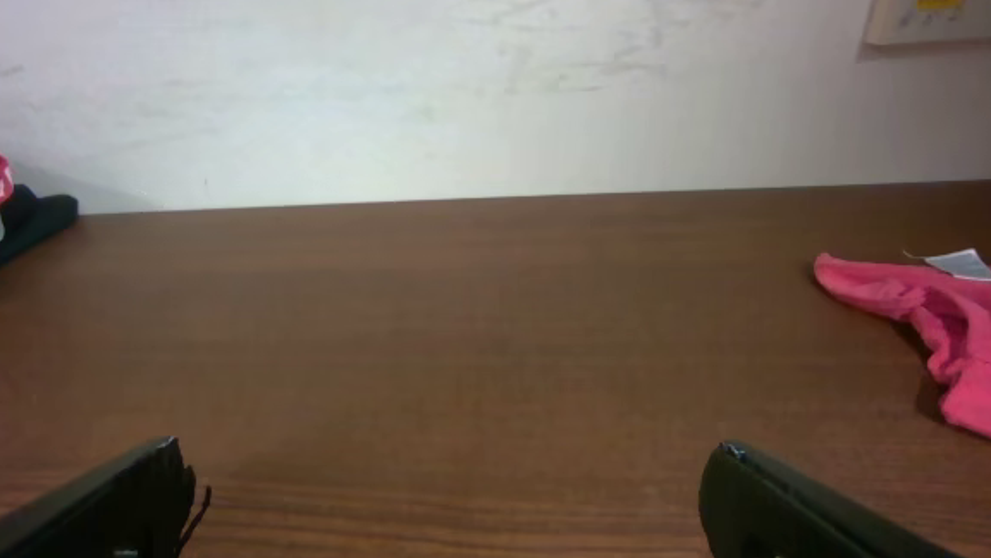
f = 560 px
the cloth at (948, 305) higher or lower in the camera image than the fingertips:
Higher
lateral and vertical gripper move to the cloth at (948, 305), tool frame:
Right by 321 millimetres, down by 101 millimetres
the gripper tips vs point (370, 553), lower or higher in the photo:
Higher
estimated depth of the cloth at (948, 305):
353 millimetres
